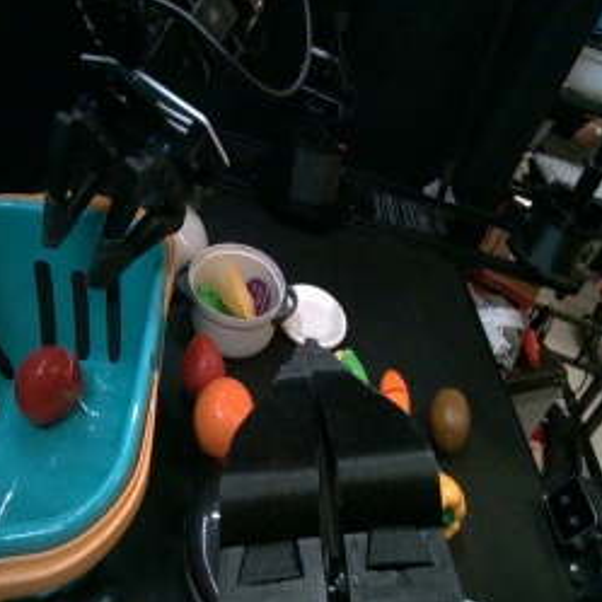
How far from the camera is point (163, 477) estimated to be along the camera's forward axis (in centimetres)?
34.4

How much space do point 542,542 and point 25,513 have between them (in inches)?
19.22

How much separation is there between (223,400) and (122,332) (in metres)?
0.131

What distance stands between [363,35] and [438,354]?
48.9cm

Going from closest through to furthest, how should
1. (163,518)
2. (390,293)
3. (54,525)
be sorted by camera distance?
(54,525), (163,518), (390,293)

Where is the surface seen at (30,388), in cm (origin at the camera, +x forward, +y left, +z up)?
(32.9, 23.8, -5.7)

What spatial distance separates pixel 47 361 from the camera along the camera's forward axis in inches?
13.33

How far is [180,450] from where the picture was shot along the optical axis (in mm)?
363

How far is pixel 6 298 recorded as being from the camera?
1.177ft

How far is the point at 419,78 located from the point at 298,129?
0.270m

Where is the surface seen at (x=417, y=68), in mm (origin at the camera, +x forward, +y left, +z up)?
(749, -230, 345)

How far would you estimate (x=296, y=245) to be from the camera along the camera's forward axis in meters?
0.612

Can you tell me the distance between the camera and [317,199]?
69.8cm

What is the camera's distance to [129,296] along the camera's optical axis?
1.247ft

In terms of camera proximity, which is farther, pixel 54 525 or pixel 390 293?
pixel 390 293

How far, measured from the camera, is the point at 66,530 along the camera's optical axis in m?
0.187

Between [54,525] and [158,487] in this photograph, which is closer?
[54,525]
